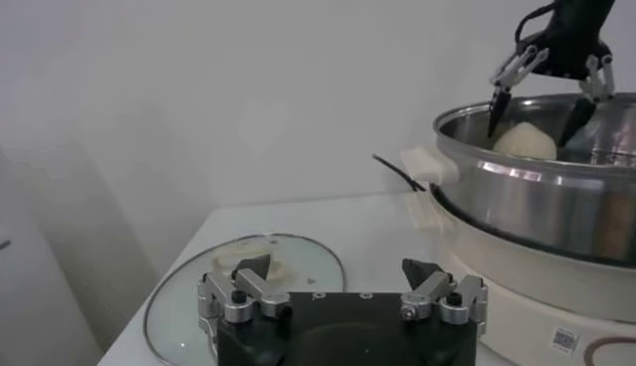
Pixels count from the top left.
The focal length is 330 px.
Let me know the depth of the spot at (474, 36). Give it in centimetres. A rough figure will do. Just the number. 58
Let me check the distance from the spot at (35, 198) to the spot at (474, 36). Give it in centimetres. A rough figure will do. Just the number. 98
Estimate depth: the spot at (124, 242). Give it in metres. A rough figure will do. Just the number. 0.78
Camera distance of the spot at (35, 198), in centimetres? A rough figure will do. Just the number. 73
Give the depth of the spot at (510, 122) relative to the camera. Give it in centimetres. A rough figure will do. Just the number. 44
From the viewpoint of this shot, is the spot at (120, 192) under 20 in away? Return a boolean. false
